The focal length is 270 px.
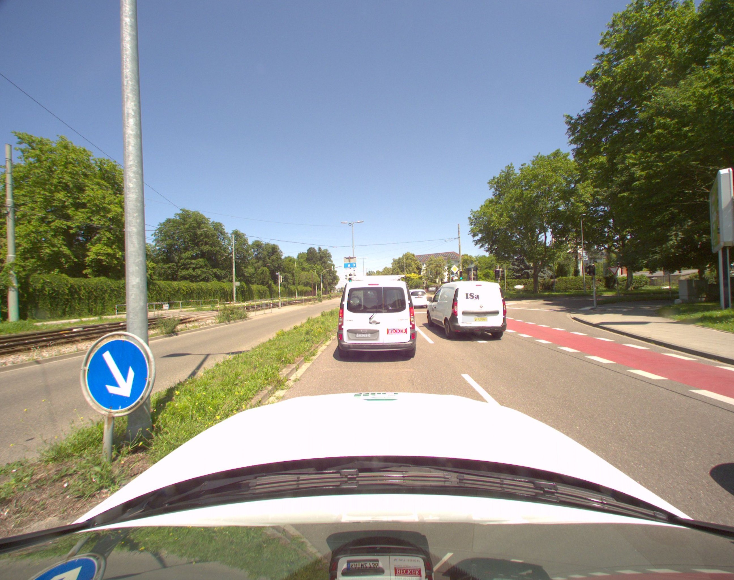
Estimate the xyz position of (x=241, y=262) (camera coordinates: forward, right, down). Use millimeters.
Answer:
(44618, -21302, -4076)

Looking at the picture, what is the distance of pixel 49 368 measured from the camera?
635 cm

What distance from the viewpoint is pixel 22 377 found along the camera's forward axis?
18.4ft

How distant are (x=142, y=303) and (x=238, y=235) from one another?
20.4 m

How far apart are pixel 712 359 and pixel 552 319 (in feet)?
24.5

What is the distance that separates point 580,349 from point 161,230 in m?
54.9

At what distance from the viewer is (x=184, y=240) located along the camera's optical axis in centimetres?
4289

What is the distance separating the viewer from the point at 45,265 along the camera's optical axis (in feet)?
80.6

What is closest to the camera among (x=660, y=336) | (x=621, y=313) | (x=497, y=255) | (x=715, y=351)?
(x=715, y=351)

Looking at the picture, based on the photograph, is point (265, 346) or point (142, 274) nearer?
point (265, 346)

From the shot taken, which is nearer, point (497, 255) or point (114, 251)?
point (114, 251)

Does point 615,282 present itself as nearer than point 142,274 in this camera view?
No

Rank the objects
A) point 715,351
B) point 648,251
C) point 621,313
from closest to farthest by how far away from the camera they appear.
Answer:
point 715,351
point 621,313
point 648,251

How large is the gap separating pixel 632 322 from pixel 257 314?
68.2 feet

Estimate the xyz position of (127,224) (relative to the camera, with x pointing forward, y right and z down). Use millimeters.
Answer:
(23409, -20884, -5357)

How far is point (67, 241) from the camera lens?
23793mm

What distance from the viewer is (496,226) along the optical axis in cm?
3676

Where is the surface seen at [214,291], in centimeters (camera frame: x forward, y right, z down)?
(3737, -2146, 41)

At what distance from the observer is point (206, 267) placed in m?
40.7

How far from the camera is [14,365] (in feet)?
20.7

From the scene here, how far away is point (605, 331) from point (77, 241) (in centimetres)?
4193

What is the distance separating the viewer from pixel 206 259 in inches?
1687

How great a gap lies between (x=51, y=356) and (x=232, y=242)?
3829cm
